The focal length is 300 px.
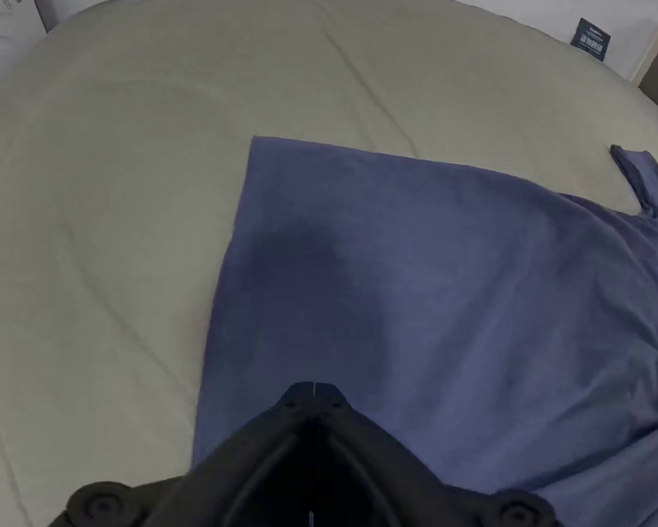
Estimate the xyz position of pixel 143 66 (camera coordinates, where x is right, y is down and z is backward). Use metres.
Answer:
(-0.222, -0.238, -0.267)

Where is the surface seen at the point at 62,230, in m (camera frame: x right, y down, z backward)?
(-0.192, -0.024, -0.161)

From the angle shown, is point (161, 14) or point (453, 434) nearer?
point (453, 434)

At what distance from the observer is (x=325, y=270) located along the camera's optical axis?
16.2 centimetres

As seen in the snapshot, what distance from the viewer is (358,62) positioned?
0.282 meters

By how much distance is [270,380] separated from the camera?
136 millimetres

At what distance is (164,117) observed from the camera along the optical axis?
216mm

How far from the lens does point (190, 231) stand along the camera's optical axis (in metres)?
0.168

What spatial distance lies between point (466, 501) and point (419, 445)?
86mm

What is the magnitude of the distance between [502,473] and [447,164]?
8.20 inches

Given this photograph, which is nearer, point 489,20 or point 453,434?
point 453,434

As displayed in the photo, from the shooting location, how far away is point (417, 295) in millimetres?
161

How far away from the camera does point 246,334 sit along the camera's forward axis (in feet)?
0.478

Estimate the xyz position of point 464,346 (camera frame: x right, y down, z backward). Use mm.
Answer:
(73, 45, -150)

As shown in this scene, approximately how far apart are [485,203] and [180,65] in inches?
13.16

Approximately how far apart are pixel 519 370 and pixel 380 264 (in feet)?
0.345

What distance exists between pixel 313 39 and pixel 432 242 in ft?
1.005

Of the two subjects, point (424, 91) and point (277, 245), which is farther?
point (424, 91)

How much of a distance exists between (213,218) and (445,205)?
0.147 metres

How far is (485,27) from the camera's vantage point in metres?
0.461

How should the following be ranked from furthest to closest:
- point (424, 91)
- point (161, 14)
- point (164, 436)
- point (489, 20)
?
point (489, 20) → point (161, 14) → point (424, 91) → point (164, 436)

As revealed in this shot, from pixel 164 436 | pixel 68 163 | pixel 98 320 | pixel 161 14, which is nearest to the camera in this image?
pixel 164 436

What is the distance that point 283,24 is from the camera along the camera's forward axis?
13.15 inches
